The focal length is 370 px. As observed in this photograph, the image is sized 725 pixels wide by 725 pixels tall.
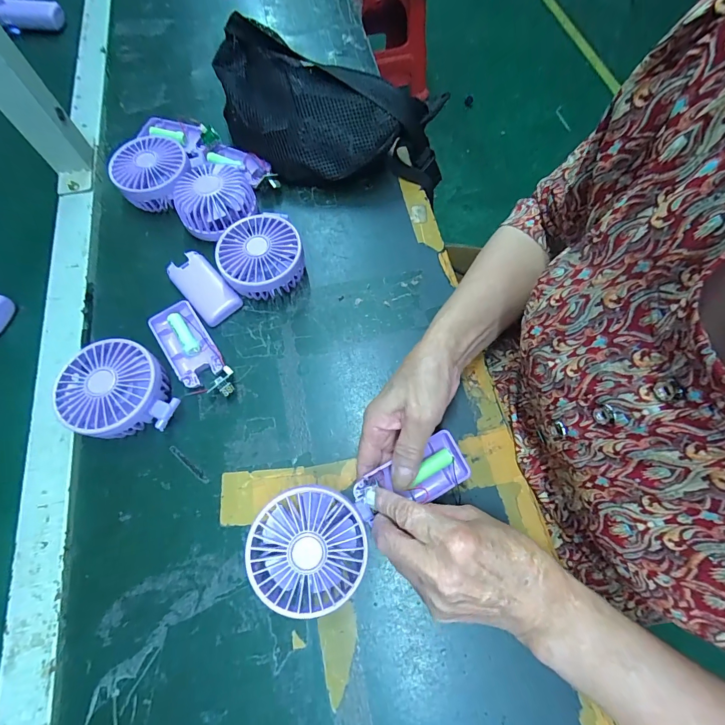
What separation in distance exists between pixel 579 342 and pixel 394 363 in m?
0.169

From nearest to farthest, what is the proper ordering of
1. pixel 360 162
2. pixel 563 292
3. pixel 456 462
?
pixel 563 292, pixel 456 462, pixel 360 162

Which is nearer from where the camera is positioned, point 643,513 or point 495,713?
point 643,513

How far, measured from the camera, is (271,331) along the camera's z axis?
385mm

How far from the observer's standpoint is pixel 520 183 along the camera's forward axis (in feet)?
5.090

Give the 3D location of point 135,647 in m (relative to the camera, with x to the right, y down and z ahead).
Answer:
(-0.176, 0.221, 0.285)

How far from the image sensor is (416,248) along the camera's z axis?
417mm

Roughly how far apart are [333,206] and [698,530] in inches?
17.01

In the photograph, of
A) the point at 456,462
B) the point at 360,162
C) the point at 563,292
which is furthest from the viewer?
the point at 360,162

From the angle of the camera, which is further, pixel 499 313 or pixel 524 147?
pixel 524 147

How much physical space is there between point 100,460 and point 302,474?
18.7 cm

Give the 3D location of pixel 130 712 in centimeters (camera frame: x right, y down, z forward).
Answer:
(-17.1, 25.7, 27.0)

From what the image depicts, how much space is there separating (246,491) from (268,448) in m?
0.041

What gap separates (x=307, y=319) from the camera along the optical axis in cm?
38.9

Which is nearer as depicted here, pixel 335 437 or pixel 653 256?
pixel 653 256

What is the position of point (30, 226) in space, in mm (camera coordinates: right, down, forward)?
(-432, -177, 477)

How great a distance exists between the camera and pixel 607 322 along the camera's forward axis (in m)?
0.226

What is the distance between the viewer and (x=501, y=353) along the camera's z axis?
386 millimetres

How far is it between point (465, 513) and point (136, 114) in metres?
0.659

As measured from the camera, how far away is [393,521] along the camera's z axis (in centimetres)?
25.4

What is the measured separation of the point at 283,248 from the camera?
1.232 feet

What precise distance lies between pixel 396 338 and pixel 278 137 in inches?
10.91

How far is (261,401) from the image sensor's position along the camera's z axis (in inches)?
14.05
